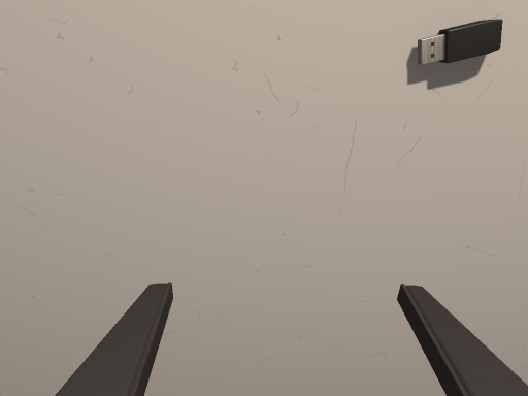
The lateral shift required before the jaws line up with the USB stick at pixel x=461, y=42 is 9cm right.
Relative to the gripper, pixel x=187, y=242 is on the left.
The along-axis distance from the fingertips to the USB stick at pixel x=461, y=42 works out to 11cm.
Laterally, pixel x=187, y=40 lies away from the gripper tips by 4cm left.
